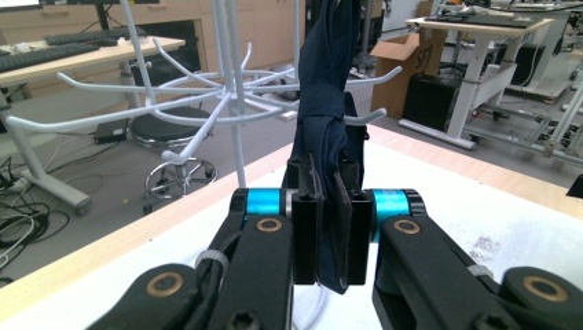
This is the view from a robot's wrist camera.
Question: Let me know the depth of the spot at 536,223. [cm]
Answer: 37.8 centimeters

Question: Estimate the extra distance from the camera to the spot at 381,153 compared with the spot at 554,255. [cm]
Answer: 19.3 centimeters

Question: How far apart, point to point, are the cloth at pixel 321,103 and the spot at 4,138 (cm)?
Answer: 253.6 centimeters

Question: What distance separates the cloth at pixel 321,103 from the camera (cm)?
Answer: 11.6 centimeters

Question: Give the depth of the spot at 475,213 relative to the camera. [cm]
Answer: 39.4 centimeters

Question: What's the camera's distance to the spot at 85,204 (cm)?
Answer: 132.6 centimeters

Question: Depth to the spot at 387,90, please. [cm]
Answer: 215.3 centimeters

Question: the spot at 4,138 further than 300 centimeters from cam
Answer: No

